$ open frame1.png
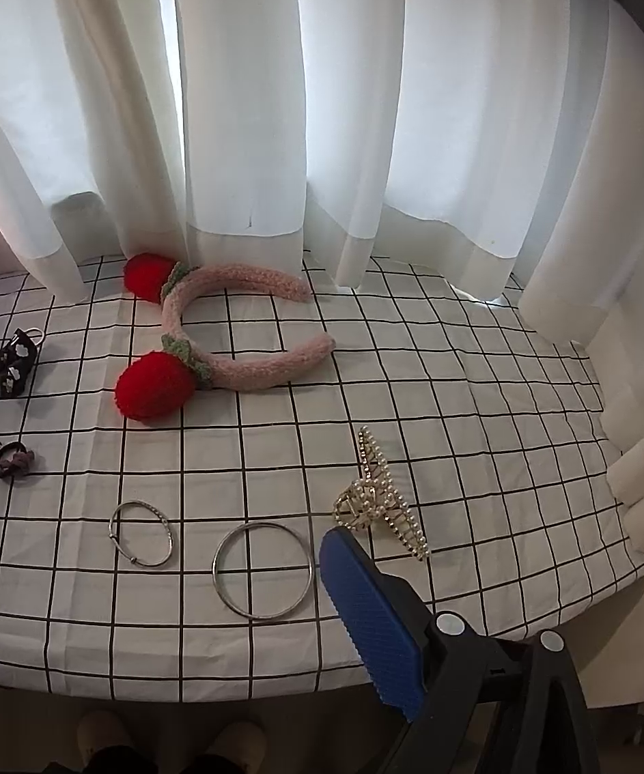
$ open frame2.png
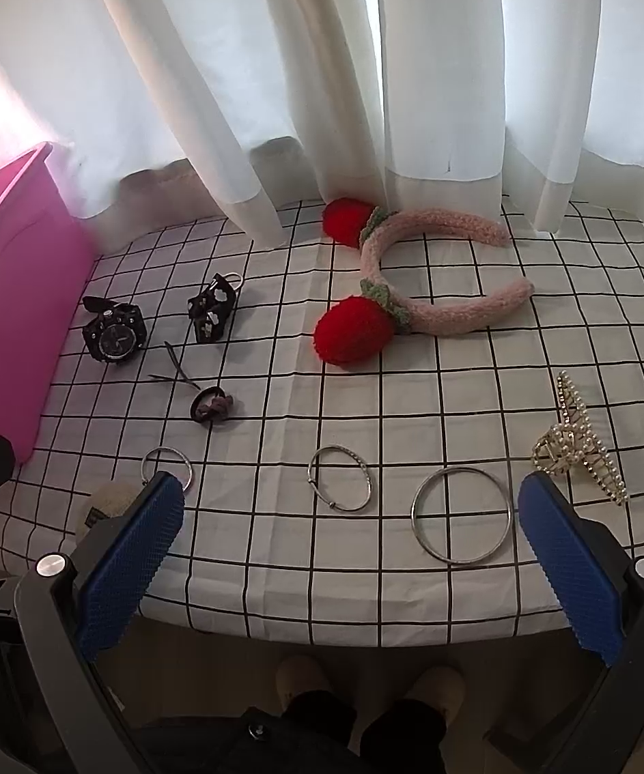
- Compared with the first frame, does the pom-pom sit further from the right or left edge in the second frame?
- Left
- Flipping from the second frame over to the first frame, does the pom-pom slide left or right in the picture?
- Left
